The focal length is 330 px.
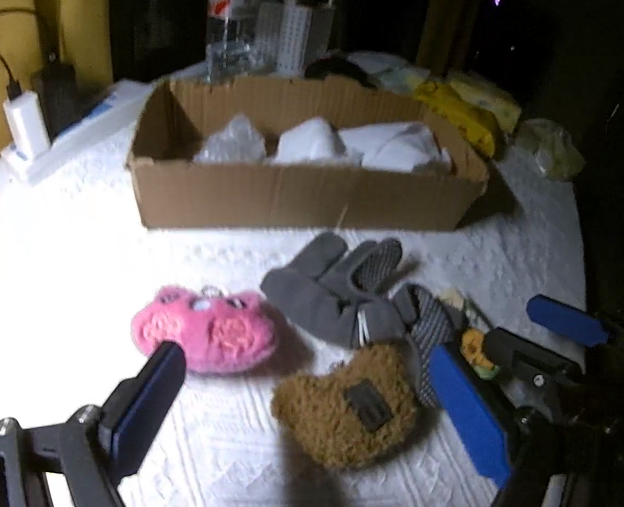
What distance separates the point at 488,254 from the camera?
27.2 cm

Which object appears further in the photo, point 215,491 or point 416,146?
point 416,146

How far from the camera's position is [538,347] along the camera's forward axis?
12.3 centimetres

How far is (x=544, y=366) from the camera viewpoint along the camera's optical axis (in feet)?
0.379

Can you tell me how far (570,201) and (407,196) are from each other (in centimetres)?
37.8

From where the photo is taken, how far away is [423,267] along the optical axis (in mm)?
247

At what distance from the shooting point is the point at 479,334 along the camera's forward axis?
0.182 metres

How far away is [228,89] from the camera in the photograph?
0.854ft

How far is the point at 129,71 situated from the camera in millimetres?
368

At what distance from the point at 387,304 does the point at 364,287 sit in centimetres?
3.6

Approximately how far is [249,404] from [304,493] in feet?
0.184

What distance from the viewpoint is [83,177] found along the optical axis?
0.241 meters

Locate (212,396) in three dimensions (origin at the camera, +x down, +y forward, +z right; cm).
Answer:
(7.6, 15.7, -5.2)

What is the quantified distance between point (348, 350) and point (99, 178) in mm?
252

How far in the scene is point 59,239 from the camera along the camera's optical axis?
0.197m

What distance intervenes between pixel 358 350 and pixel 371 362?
1.6 centimetres

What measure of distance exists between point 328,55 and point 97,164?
383 mm

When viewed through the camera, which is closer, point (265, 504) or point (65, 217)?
point (265, 504)

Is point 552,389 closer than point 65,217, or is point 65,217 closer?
point 552,389

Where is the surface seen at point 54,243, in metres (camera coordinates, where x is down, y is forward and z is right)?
(-0.008, 0.193, -0.194)

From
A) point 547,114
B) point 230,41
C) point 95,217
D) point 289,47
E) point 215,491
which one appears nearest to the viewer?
point 215,491

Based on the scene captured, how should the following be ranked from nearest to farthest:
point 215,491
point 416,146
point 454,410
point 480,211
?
point 454,410 → point 215,491 → point 416,146 → point 480,211

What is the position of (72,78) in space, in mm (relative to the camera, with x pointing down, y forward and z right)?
(-168, 218, -227)
